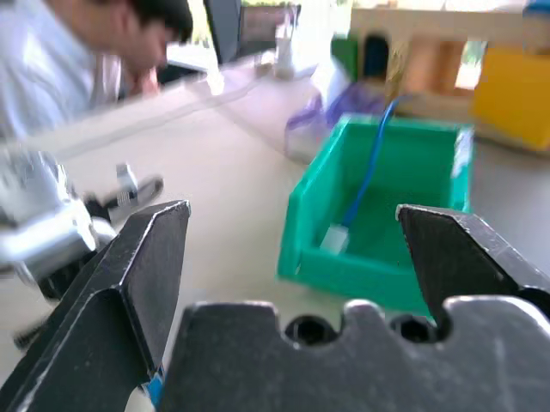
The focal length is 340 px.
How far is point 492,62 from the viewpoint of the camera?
355mm

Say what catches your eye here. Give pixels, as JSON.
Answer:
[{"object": "person", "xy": [61, 60]}, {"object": "bin", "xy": [343, 267]}]

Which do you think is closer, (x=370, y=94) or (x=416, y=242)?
(x=416, y=242)

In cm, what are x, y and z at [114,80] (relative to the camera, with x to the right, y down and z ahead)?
(-34.9, -28.6, 76.0)

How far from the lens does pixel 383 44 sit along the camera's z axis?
44.9 centimetres

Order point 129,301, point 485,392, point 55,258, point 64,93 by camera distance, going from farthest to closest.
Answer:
point 64,93 > point 55,258 > point 129,301 > point 485,392

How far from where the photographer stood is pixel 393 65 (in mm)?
433

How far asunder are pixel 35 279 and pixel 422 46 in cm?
47.3

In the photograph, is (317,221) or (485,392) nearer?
(485,392)

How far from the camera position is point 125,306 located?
0.059 m

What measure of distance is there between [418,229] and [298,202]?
6.08 inches

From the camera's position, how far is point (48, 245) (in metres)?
0.212

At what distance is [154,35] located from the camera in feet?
2.291

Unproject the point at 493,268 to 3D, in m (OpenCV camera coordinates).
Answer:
(0.041, 0.011, 0.062)

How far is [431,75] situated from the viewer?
0.458m

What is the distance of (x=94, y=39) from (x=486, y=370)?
2.724 ft

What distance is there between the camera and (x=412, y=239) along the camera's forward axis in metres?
0.095

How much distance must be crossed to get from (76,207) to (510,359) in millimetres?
250
